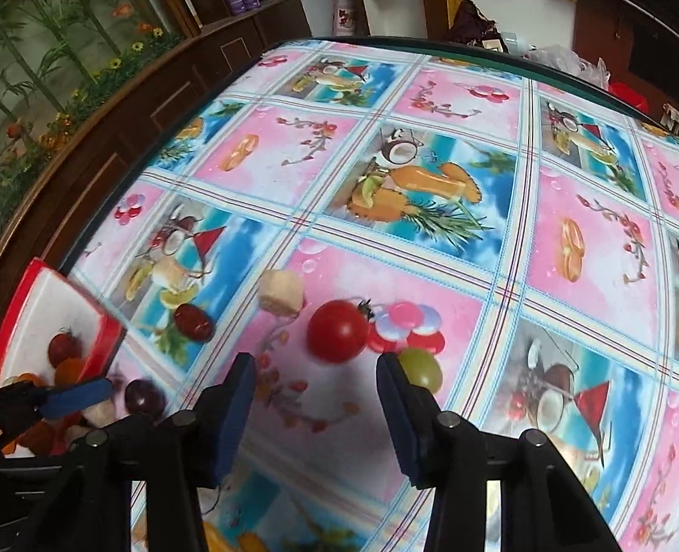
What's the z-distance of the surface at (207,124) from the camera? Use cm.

around 29.7 cm

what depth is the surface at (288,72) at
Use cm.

around 32.9 cm

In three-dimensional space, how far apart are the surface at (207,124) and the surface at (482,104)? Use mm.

around 299 mm

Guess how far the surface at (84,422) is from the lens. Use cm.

around 14.7 cm

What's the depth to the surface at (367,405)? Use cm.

around 14.7 cm

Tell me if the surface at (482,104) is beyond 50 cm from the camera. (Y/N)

N

